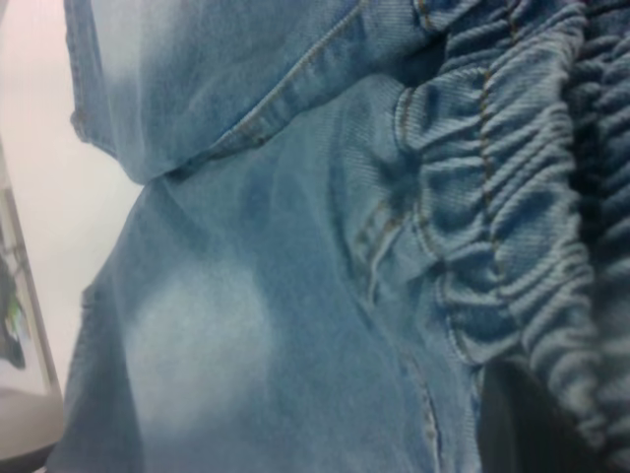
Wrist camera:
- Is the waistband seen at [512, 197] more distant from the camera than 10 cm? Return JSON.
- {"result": true}
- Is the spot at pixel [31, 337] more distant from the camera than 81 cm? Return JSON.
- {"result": true}
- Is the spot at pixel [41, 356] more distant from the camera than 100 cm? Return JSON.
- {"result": true}
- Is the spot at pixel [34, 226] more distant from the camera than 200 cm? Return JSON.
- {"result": false}
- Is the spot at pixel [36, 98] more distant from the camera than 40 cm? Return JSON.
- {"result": true}
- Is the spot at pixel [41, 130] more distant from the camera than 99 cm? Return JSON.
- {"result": false}
